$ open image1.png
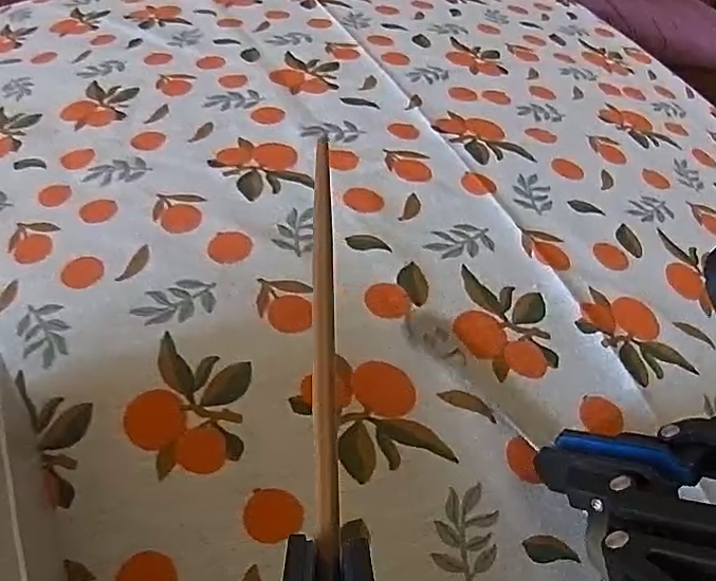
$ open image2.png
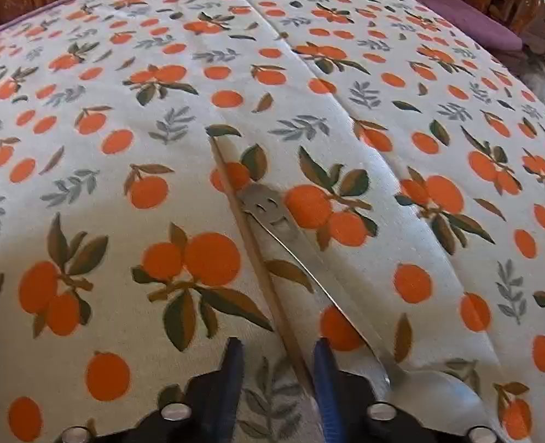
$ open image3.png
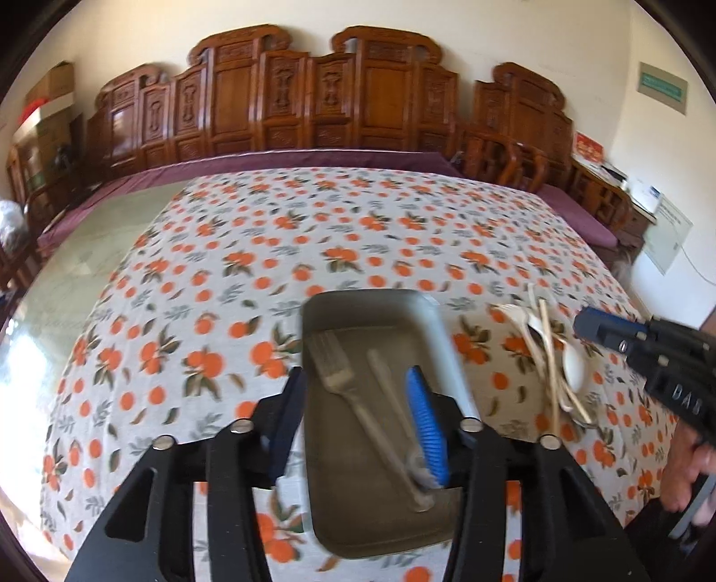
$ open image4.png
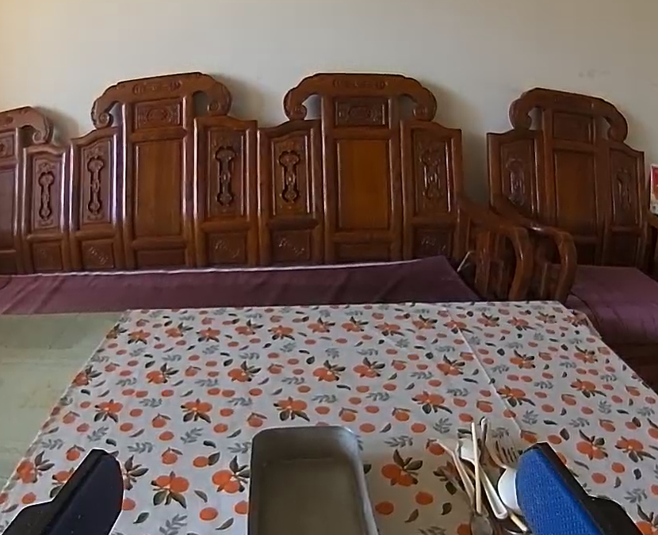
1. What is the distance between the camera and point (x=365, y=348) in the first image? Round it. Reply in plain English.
Looking through the camera, point (x=365, y=348) in the first image is about 27 cm away.
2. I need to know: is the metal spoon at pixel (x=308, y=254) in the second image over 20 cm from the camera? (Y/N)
N.
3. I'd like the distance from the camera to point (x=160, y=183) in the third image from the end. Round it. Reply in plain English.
As far as I can tell, point (x=160, y=183) in the third image from the end is 17 cm from the camera.
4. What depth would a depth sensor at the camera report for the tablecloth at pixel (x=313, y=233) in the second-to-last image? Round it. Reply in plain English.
The estimated depth of the tablecloth at pixel (x=313, y=233) in the second-to-last image from the camera is 40 cm.
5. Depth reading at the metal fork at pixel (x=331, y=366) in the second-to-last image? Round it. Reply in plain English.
The estimated depth of the metal fork at pixel (x=331, y=366) in the second-to-last image from the camera is 24 cm.
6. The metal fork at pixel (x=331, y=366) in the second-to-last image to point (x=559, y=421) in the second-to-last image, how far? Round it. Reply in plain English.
The real-world distance between the metal fork at pixel (x=331, y=366) in the second-to-last image and point (x=559, y=421) in the second-to-last image is approximately 25 cm.
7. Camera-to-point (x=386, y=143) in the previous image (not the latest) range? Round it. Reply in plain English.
The camera is separated from point (x=386, y=143) in the previous image (not the latest) by 112 cm.
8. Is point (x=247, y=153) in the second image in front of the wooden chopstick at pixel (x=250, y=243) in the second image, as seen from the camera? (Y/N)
N.
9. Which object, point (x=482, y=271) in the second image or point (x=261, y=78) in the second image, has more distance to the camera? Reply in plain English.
Looking at point (x=482, y=271) in the second image and point (x=261, y=78) in the second image, the one further back is point (x=261, y=78) in the second image.
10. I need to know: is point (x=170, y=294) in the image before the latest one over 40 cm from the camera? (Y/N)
N.
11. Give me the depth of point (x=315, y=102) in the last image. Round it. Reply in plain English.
Point (x=315, y=102) in the last image appears at a camera distance of 162 cm.
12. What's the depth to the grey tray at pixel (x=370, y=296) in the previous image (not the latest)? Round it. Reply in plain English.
From the lens, the grey tray at pixel (x=370, y=296) in the previous image (not the latest) is about 25 cm away.
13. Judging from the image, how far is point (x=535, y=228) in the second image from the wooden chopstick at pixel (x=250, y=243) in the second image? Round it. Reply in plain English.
The Euclidean distance from point (x=535, y=228) in the second image to the wooden chopstick at pixel (x=250, y=243) in the second image measures 19 cm.
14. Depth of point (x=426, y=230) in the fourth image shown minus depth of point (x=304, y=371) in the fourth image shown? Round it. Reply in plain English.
Compared with point (x=304, y=371) in the fourth image shown, point (x=426, y=230) in the fourth image shown is farther from the lens by 88 cm.
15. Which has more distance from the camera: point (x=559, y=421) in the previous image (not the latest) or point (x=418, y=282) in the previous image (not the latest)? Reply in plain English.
Between point (x=418, y=282) in the previous image (not the latest) and point (x=559, y=421) in the previous image (not the latest), the greater distance from the camera belongs to point (x=418, y=282) in the previous image (not the latest).
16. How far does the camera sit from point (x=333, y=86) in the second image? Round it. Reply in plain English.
Point (x=333, y=86) in the second image appears at a camera distance of 23 cm.
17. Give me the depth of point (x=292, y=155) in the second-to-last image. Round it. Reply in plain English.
The z-distance from the camera to point (x=292, y=155) in the second-to-last image is 100 cm.
